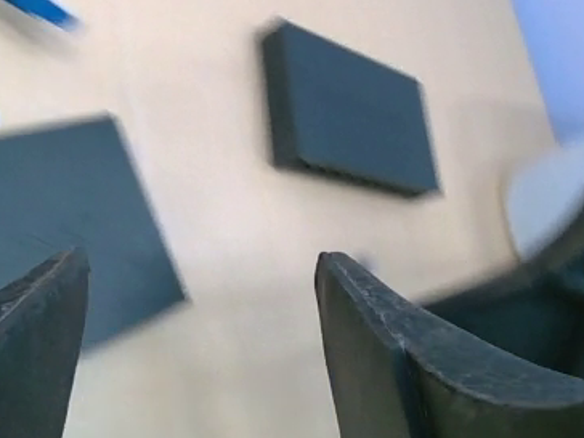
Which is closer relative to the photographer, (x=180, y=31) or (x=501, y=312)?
(x=501, y=312)

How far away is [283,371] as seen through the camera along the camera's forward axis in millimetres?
358

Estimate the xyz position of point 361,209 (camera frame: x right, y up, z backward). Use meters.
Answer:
(0.048, 0.007, -0.452)

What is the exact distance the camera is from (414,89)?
49.8 cm

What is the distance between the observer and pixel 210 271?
0.341 metres

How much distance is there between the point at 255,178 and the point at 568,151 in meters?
0.325

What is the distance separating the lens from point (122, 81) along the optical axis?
1.089ft

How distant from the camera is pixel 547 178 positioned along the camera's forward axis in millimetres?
583

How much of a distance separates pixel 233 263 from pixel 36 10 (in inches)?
6.59

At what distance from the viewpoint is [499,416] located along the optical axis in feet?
0.178

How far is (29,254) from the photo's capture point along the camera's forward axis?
0.799 ft

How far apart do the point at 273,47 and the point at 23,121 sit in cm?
18.3

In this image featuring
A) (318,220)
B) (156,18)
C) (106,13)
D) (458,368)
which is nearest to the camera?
(458,368)

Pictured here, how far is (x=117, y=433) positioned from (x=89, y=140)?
133mm

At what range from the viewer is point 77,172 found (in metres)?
0.269

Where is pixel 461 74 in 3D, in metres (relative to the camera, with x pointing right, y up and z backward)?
(0.165, 0.142, -0.630)

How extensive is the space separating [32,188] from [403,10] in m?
0.433

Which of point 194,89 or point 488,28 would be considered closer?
point 194,89

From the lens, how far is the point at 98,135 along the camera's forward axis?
0.282 m

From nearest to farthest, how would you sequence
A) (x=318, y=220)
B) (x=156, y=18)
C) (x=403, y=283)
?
1. (x=156, y=18)
2. (x=318, y=220)
3. (x=403, y=283)

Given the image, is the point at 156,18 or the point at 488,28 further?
the point at 488,28

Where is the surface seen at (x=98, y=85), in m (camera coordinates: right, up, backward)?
(-0.102, 0.070, -0.319)

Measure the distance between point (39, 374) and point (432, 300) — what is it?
0.184 meters
